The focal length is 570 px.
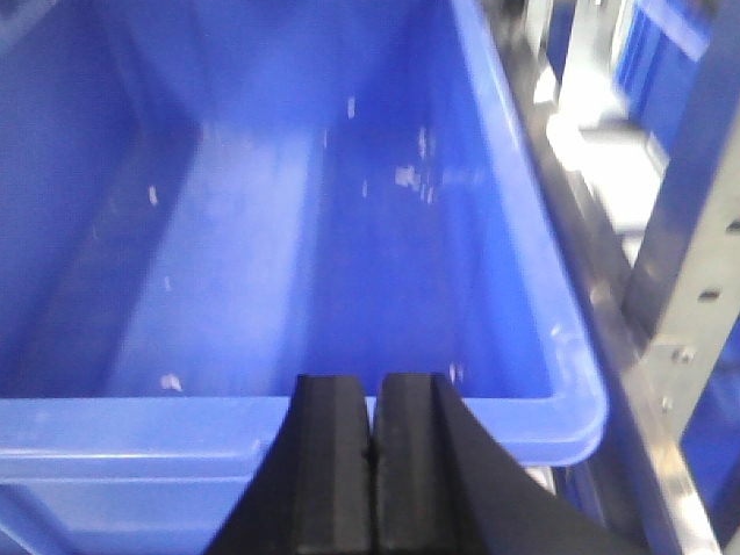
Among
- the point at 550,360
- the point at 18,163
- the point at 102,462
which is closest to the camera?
the point at 102,462

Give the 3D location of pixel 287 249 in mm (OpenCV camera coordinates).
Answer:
(-71, -25, 495)

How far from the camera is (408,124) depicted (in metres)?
0.62

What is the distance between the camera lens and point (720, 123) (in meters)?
0.30

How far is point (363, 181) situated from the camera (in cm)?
56.0

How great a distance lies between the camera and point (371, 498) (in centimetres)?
8.1

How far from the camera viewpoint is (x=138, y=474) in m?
0.19

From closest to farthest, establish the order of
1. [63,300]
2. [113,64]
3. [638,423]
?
[638,423]
[63,300]
[113,64]

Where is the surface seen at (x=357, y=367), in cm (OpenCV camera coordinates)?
(-0.9, 6.4, 40.9)

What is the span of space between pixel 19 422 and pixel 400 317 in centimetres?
28.2

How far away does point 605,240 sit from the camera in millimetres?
496

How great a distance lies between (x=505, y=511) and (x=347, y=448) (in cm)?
2.6

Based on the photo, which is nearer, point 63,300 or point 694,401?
point 694,401

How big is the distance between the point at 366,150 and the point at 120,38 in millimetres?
259

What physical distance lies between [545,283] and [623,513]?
0.21 metres

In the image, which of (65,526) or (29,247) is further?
(29,247)

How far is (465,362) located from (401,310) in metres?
0.07

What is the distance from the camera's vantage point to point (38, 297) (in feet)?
1.43

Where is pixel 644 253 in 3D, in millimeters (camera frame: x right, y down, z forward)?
(182, -16, 384)

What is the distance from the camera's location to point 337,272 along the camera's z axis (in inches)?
18.67

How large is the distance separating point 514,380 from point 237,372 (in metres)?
0.21

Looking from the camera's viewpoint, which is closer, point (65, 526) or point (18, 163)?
point (65, 526)

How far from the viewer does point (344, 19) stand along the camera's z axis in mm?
542
